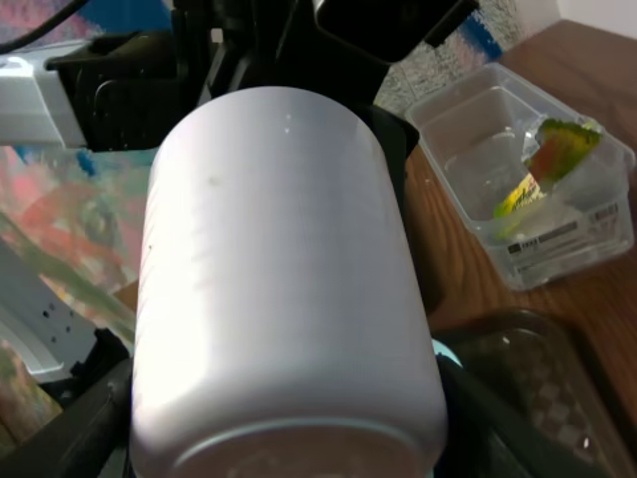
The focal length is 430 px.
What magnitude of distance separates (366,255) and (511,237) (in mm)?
330

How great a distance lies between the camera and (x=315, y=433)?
76 mm

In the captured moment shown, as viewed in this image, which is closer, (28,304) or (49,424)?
(49,424)

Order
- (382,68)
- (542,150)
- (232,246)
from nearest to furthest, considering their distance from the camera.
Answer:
(232,246) < (382,68) < (542,150)

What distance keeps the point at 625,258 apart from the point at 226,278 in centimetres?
42.0

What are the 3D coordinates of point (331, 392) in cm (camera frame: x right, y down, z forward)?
(0.2, 2.6, 7.5)

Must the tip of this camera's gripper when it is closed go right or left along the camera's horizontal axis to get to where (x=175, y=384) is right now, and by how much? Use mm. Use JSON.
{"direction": "left", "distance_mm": 19}

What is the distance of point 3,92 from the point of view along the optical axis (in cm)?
23.2

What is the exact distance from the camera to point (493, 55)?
833 mm

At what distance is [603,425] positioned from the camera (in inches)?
11.79

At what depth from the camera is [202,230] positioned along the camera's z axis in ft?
0.298

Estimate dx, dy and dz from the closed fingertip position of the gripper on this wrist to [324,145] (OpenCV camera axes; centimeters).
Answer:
(0.7, -5.7, 1.0)

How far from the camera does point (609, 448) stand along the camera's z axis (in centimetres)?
28.9

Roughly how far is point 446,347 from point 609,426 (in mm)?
137

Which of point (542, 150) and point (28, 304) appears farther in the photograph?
point (28, 304)

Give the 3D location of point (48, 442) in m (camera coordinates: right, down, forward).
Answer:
(-0.040, 0.030, 0.061)

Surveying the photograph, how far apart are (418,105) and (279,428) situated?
23.81 inches

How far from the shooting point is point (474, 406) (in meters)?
0.083

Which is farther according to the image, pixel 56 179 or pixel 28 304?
pixel 56 179

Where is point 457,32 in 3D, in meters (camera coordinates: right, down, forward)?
(0.256, -0.383, 0.810)

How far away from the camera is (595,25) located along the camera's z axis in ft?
2.339

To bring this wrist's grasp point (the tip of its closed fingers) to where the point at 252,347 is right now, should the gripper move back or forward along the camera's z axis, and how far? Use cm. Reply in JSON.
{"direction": "back", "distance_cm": 1.9}

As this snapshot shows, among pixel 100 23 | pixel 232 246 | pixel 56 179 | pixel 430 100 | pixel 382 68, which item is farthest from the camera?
pixel 56 179

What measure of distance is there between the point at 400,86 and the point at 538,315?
23.26 inches

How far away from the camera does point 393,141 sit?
19.0 cm

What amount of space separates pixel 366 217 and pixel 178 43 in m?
0.180

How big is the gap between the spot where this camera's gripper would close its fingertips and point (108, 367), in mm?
484
